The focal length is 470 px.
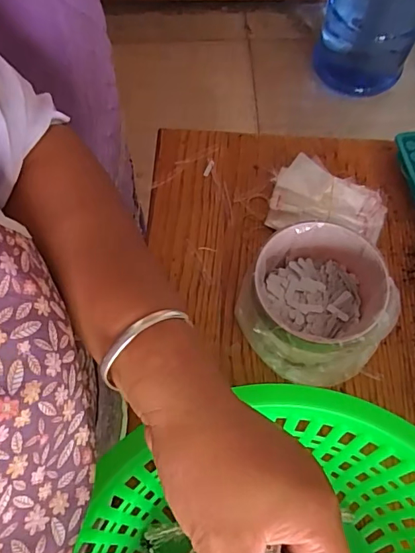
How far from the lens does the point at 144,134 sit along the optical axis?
128.6 cm

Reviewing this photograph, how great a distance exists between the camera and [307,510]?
0.640 feet

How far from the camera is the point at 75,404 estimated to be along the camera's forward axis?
0.783 feet

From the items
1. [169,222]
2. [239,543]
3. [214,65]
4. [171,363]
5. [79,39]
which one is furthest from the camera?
[214,65]

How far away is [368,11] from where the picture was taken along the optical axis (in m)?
1.129

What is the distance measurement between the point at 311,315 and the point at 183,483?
28.1 centimetres

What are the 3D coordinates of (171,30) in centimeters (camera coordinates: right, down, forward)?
(-10.4, -70.0, 135.0)

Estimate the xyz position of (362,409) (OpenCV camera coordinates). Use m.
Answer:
(0.108, 0.093, 0.327)

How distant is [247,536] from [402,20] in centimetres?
113.0

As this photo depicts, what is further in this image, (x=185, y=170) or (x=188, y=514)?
(x=185, y=170)

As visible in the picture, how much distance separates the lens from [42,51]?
1.306 ft

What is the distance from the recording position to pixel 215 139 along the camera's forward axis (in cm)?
55.5

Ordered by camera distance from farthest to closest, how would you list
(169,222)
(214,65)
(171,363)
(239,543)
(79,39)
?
(214,65), (169,222), (79,39), (171,363), (239,543)

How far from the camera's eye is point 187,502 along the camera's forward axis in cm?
19.2

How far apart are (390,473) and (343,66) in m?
1.175

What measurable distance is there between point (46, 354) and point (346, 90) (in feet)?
3.977

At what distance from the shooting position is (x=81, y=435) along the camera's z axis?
0.243 metres

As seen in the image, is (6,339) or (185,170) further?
(185,170)

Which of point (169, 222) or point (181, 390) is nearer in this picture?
point (181, 390)

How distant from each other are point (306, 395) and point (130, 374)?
159mm

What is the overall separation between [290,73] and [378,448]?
1.165 meters

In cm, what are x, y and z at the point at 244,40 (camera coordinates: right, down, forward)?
(10.4, -66.2, 133.2)

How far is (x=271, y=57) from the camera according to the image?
1.301 m
